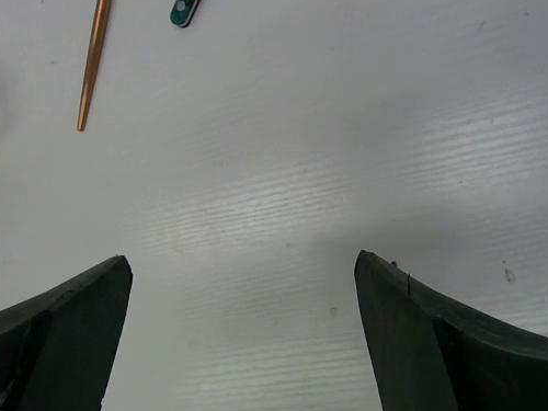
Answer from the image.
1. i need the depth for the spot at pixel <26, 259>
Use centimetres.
32.9cm
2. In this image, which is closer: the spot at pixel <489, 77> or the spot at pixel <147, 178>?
The spot at pixel <489, 77>
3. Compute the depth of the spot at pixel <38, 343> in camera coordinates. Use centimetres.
8.5cm
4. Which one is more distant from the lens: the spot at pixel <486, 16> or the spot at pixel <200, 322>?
The spot at pixel <200, 322>
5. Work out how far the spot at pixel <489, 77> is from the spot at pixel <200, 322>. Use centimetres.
21.6cm
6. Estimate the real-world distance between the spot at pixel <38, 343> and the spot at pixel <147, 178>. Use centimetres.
21.2cm
